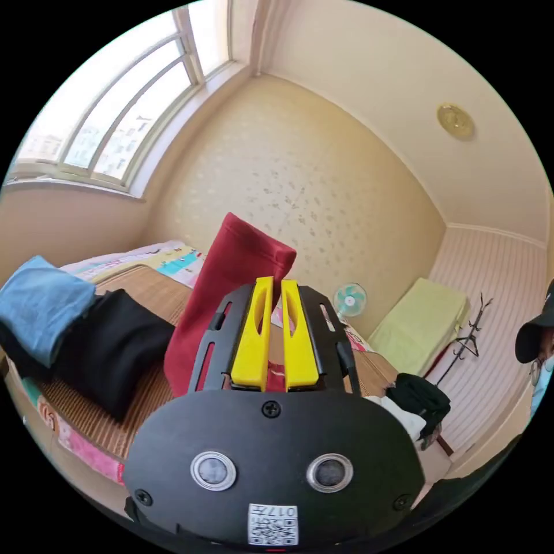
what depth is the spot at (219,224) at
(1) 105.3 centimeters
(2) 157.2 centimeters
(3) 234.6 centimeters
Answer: 2
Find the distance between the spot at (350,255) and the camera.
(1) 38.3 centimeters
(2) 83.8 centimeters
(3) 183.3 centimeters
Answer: 3
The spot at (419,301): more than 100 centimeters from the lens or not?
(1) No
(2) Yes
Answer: 2
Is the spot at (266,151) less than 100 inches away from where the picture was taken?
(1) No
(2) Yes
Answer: 2
